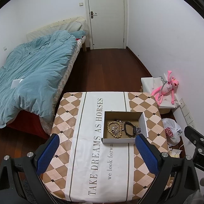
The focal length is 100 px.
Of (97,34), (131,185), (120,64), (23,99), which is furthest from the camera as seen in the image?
(97,34)

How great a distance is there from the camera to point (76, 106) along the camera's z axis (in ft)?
1.69

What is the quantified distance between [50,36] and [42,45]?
26.5cm

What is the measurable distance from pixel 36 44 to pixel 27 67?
1072mm

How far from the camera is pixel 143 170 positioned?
296 millimetres

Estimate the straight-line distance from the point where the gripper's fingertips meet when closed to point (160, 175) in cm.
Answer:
9.9

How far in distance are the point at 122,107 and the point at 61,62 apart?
1.909 ft

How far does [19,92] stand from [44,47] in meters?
1.26

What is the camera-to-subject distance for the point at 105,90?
1.23m

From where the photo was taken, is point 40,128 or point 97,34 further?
point 97,34

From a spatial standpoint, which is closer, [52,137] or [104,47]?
[52,137]

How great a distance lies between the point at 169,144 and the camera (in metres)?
0.70

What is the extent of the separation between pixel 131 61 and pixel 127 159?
1833 mm

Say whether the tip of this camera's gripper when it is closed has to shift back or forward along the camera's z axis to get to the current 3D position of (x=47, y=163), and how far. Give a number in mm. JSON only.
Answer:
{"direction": "back", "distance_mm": 59}

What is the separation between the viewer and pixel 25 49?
121.4cm

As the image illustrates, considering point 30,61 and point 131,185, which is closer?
point 131,185

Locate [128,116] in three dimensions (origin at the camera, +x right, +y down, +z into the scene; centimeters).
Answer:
(12.0, 6.4, 42.6)

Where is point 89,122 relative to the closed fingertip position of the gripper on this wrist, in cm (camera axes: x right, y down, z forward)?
(-5.1, 5.6, 32.4)

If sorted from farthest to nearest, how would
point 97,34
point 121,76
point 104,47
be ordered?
point 104,47
point 97,34
point 121,76

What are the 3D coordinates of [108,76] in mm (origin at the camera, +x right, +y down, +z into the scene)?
(109, -394, 1436)

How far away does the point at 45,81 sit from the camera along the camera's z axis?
0.47m

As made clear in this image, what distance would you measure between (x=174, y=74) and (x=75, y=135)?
42.35 inches

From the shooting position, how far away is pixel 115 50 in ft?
7.02

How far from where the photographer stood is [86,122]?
0.45m

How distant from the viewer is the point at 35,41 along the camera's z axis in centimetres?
124.9

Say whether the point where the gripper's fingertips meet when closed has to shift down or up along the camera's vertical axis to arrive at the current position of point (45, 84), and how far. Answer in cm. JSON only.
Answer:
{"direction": "up", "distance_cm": 14.1}

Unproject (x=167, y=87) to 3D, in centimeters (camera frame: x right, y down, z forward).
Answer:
(67.9, -15.3, 83.0)
